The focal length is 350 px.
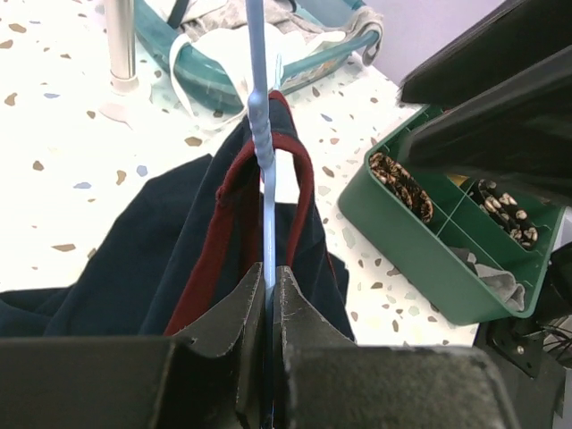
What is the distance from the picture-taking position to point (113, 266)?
10.79 inches

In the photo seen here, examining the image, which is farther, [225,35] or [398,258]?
[225,35]

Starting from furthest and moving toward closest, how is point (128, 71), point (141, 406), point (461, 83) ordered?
point (128, 71) > point (461, 83) > point (141, 406)

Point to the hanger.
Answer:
(260, 125)

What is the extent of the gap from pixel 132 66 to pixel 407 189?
0.327 metres

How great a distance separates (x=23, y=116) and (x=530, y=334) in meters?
0.615

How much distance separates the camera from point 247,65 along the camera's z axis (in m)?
0.367

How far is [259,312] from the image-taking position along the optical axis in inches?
3.76

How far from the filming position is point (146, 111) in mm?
376

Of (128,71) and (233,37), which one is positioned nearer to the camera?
(128,71)

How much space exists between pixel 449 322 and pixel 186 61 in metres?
0.416

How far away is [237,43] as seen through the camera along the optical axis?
0.454 m

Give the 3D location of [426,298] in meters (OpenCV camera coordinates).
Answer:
(0.161, 0.096, 0.414)

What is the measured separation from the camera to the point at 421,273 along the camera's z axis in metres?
0.395

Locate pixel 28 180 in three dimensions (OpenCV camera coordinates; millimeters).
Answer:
(-241, -34, 314)

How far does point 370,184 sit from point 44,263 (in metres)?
0.310

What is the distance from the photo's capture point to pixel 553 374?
1.392 feet

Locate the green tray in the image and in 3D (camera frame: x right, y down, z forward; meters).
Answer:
[420,250], at (0.139, 0.036, 0.375)

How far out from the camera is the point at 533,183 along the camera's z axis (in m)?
0.117
